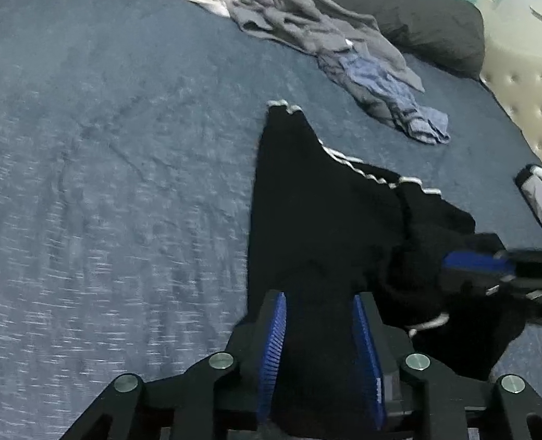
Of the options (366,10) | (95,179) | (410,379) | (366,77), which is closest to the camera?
(410,379)

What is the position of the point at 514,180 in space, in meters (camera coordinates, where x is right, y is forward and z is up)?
(0.674, 0.701, 0.108)

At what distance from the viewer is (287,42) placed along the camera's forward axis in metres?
0.608

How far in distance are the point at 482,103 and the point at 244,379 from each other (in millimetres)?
1243

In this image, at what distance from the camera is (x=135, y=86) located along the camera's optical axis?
377 mm

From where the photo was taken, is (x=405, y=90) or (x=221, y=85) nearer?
(x=221, y=85)

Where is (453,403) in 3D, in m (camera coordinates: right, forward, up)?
(0.040, 0.056, -0.043)

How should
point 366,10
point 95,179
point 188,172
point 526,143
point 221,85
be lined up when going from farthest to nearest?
point 526,143
point 366,10
point 221,85
point 188,172
point 95,179

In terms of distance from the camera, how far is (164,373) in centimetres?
22.2

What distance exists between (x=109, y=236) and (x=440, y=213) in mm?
416

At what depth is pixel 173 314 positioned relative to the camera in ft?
0.827

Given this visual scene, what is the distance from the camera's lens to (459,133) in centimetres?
71.6

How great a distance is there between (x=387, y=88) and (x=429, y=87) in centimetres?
31.2

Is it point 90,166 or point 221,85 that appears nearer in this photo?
point 90,166

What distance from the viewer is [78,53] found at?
0.372m

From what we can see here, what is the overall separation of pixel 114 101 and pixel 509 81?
1350 mm

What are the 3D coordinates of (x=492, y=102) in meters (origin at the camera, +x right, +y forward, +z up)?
(0.856, 0.980, 0.470)

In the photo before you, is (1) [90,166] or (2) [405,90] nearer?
(1) [90,166]

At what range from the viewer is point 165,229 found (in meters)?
0.289

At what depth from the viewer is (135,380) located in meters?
0.071

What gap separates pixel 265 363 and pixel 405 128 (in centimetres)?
60.2

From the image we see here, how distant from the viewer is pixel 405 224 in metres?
0.388

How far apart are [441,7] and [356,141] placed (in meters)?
0.824
